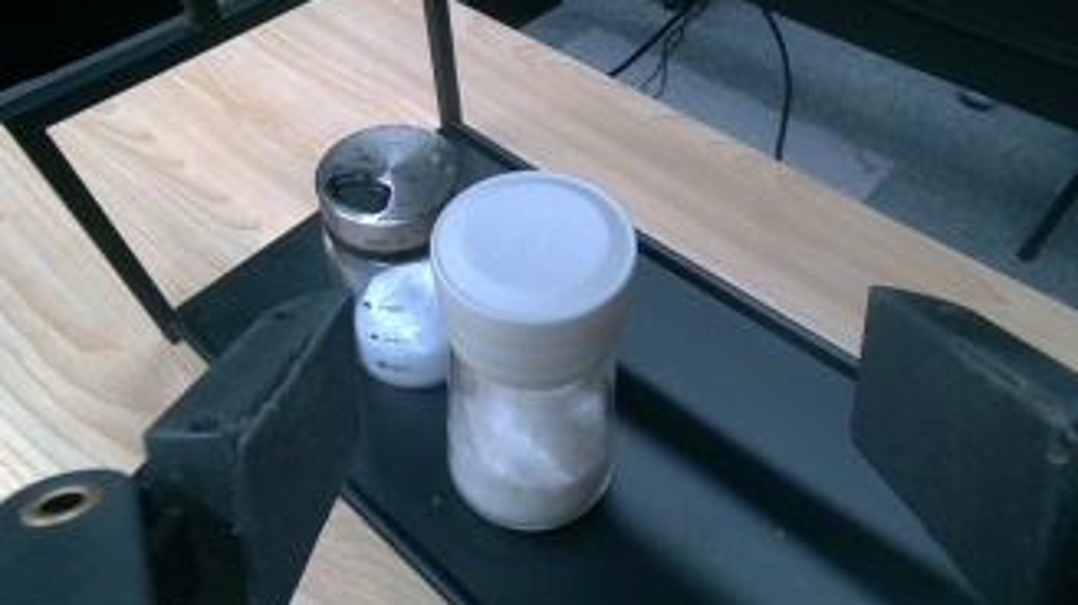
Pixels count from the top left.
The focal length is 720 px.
lens-to-white lid seen at (534,346) distance: 0.186 meters.
breadth of the metal lid seen at (382,221): 0.049 meters.
the metal lid seen at (382,221) range from camera: 0.246 meters.
width across the white lid seen at (534,346): 0.051 meters.
point-to-point distance the metal lid seen at (382,221)–the white lid seen at (534,346): 0.088 meters.
